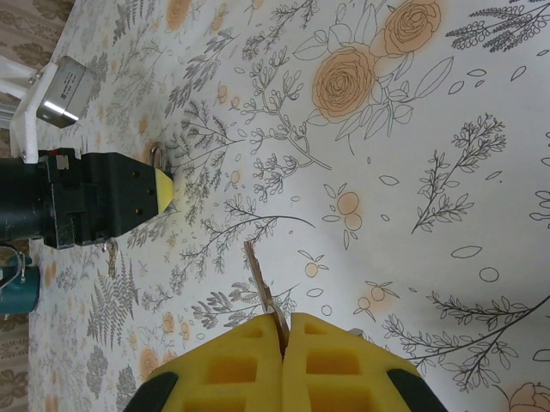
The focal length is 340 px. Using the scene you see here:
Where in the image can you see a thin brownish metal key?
(262, 285)

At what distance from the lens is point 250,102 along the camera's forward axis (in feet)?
0.756

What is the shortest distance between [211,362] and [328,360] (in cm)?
2.5

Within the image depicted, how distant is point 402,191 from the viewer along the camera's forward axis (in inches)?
6.01

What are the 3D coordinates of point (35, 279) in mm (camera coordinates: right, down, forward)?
(-435, 133, 597)

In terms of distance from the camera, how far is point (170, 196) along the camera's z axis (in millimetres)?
278

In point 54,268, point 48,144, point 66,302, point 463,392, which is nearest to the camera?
point 463,392

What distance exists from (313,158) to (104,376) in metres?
0.360

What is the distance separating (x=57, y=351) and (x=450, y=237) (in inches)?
23.21

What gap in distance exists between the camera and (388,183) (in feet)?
0.519

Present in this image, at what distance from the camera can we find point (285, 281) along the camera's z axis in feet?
0.649

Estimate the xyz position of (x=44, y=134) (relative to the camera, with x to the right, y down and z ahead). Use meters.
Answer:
(-0.466, -0.143, 0.663)

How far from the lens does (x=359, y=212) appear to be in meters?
0.168

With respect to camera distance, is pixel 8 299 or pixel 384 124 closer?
pixel 384 124

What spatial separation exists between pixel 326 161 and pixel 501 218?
0.086m

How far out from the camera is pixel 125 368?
339 mm

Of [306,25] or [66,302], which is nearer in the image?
[306,25]

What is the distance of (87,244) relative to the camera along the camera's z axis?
22.6 centimetres
